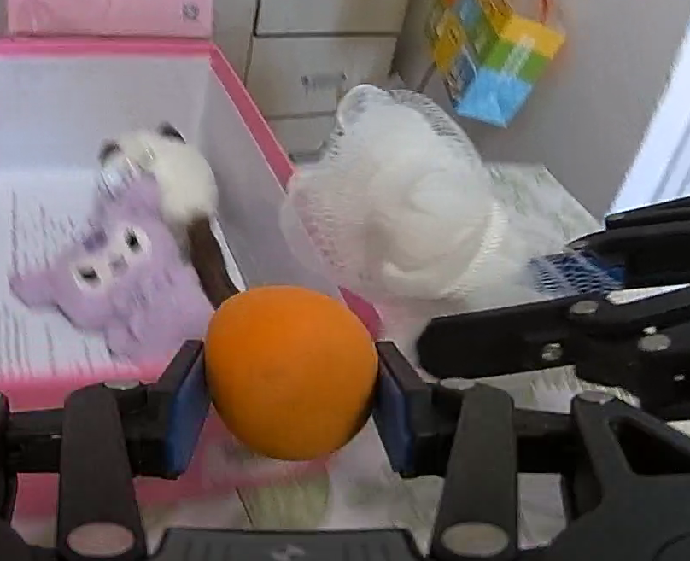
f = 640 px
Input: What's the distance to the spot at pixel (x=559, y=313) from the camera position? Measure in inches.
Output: The spot at pixel (x=559, y=313) sits about 5.9 inches away.
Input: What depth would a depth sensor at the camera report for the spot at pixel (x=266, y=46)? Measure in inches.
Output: It's about 46.0 inches away.
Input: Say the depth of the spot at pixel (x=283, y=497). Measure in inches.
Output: Looks like 12.0 inches.
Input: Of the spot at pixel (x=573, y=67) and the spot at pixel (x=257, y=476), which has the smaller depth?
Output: That's the spot at pixel (x=257, y=476).
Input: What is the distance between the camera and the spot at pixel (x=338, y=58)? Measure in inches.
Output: Estimated at 50.3 inches.
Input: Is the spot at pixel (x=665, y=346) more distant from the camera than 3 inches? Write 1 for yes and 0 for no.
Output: 1
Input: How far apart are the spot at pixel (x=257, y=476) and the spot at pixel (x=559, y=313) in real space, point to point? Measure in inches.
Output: ~7.3 inches
